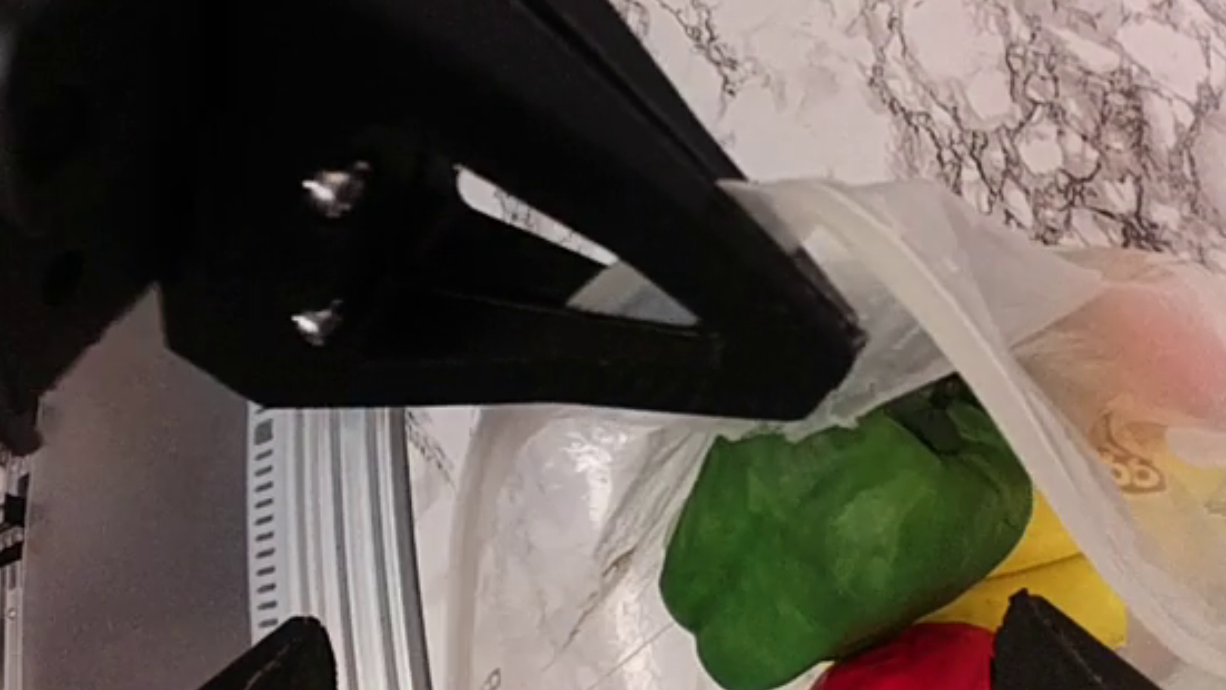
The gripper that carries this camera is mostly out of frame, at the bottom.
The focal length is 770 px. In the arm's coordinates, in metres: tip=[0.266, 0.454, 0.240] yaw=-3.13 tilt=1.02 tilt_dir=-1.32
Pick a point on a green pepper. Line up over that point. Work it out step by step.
Green pepper: at (815, 546)
Spot straight below the gripper: (774, 668)
Error right in the image ~ 0.013 m
Error up in the image ~ 0.024 m
Image right, in the arm's axes = (cos(yaw), sin(yaw)) = (cos(-3.13), sin(-3.13)) = (-1.000, -0.012)
Image up, in the arm's axes = (-sin(yaw), cos(yaw)) = (0.012, -1.000)
Move = error right * image right + error up * image up = 0.013 * (-1.000, -0.012) + 0.024 * (0.012, -1.000) = (-0.013, -0.024) m
Goal = tip + move = (0.266, 0.454) + (-0.013, -0.024) = (0.253, 0.430) m
Distance to move = sqrt((-0.013)**2 + (-0.024)**2) = 0.027 m
Lined up to begin with (within 0.02 m)? 0.027 >= 0.02, so no
